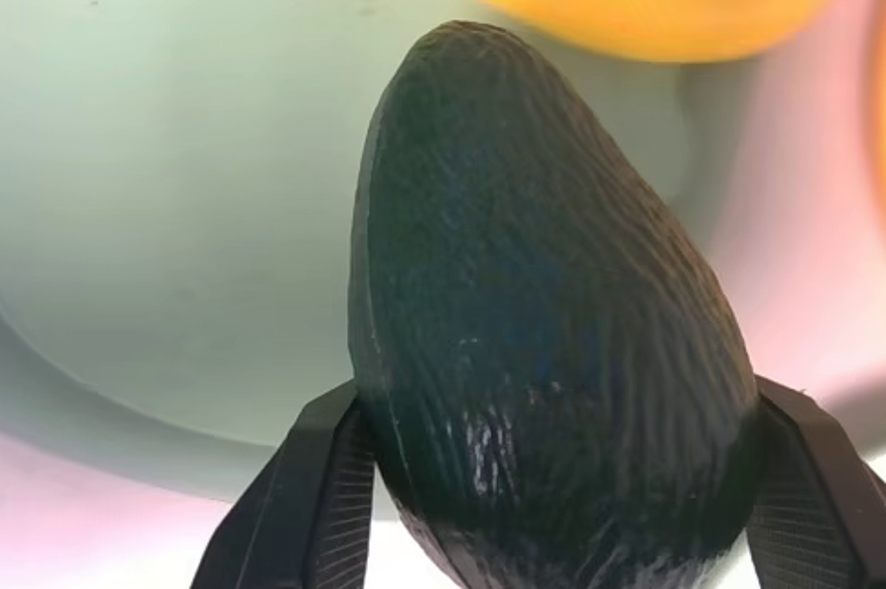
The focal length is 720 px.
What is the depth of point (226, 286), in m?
0.19
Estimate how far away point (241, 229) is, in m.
0.19
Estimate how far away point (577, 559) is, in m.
0.10
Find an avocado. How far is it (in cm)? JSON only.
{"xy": [555, 384], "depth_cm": 9.5}
